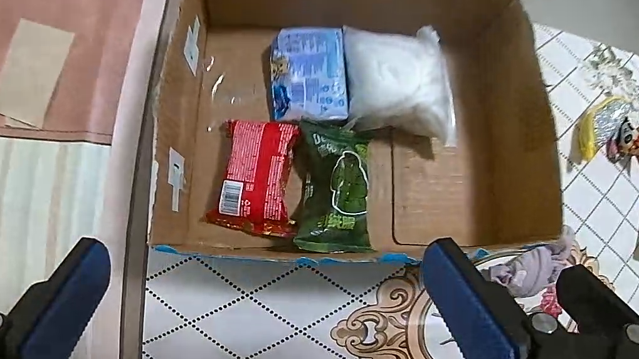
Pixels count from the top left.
Is the green packet at x=337, y=189 narrow enough to fit in a gripper that opens to 13 cm? -> Yes
To reach the green packet at x=337, y=189, which vertical direction in the picture must the yellow-and-silver packet at x=594, y=126 travel? -> down
Is the width of the light blue packet at x=309, y=73 over 6 cm? -> Yes
Horizontally in the photo, is the path from the red packet at x=256, y=176 to the open cardboard box at x=506, y=92 to the right or to the left? -> right
With the yellow-and-silver packet at x=594, y=126 as the reference, is the green packet at x=337, y=189 to its left or right in the image? -> left
